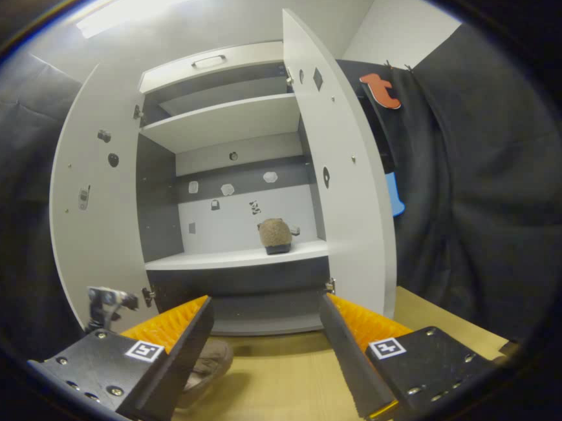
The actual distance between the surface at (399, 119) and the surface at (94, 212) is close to 118 centimeters.
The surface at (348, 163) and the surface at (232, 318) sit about 49 centimeters from each other.
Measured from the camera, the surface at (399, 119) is 79 centimeters away.
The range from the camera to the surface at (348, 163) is 24 centimeters.
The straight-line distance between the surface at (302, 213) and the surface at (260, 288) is 33 centimeters.
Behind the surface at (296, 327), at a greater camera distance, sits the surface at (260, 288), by 26 centimeters.
